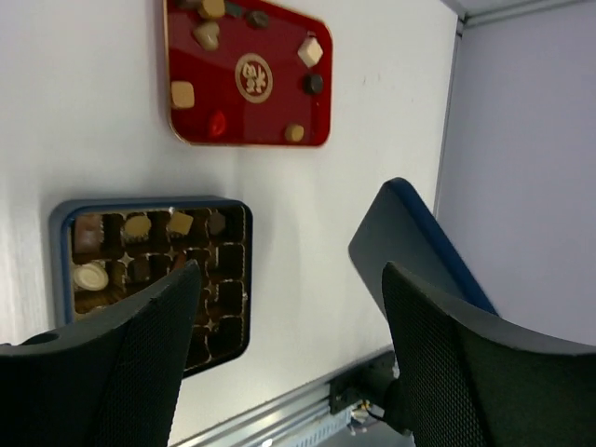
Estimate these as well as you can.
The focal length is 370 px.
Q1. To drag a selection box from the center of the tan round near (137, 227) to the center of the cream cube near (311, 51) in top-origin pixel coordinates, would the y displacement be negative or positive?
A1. negative

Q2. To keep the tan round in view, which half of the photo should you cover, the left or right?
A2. right

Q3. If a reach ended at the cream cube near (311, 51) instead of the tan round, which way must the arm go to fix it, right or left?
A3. left

